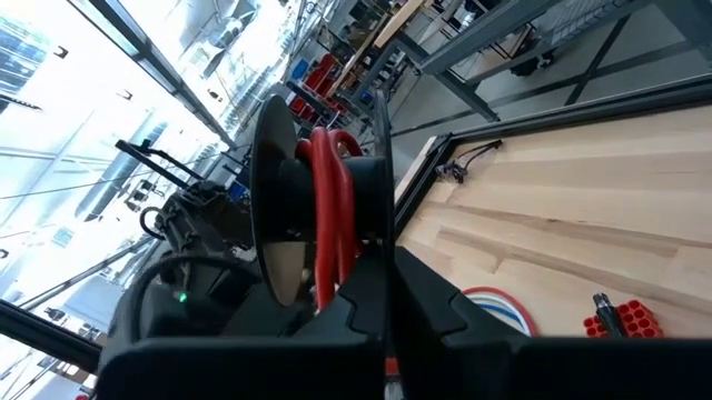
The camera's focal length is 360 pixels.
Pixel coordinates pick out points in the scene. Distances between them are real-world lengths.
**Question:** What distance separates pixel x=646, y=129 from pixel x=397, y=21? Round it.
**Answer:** 154 cm.

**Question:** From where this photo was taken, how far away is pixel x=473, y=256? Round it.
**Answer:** 50 cm.

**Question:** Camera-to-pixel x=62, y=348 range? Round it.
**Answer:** 61 cm.

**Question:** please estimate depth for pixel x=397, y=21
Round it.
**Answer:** 170 cm.

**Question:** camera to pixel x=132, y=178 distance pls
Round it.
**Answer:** 441 cm.

